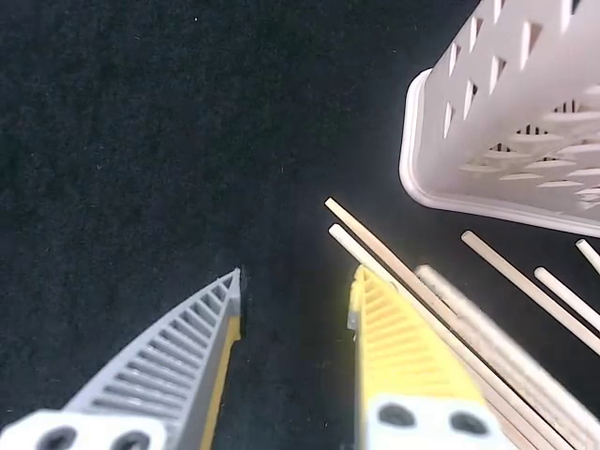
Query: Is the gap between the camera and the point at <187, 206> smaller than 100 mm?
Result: no
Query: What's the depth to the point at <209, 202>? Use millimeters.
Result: roughly 193 mm
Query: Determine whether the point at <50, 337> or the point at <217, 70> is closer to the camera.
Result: the point at <50, 337>
